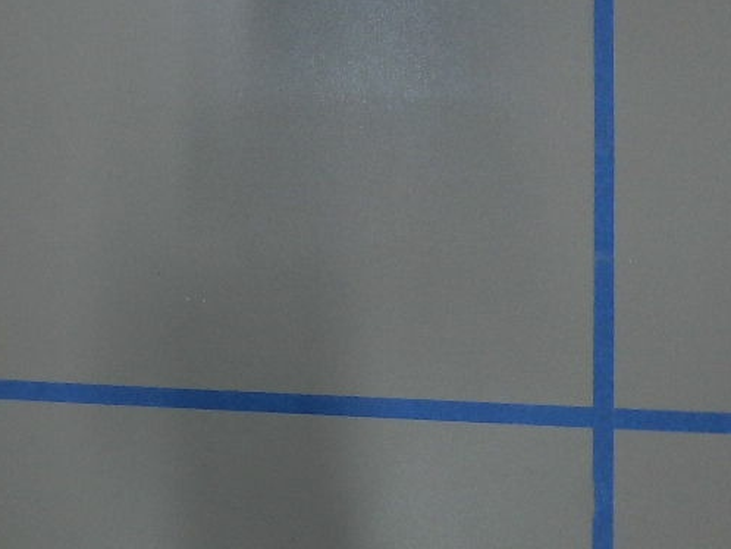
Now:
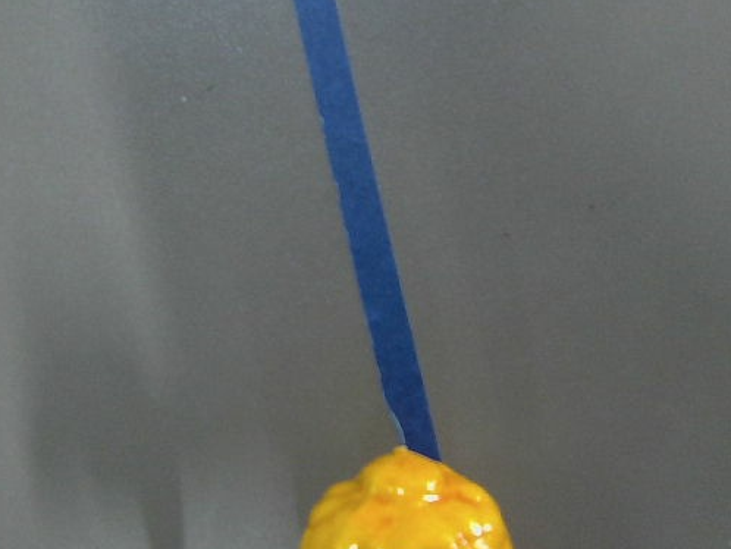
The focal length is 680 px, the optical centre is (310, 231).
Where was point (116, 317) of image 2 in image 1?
out of view
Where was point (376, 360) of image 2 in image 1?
out of view
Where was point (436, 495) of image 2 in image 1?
out of view
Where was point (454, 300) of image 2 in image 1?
out of view
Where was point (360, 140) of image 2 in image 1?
out of view
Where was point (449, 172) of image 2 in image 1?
out of view
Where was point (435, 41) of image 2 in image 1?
out of view
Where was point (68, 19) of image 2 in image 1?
out of view
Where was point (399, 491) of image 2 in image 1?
out of view
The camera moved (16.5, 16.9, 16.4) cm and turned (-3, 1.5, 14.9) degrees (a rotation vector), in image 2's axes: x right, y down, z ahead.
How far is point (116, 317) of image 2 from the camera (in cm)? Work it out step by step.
In image 1: out of view, so can't triangulate
Estimated depth ≈ 17.1 cm
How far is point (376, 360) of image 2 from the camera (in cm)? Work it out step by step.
In image 1: out of view, so can't triangulate
Estimated depth ≈ 16.7 cm
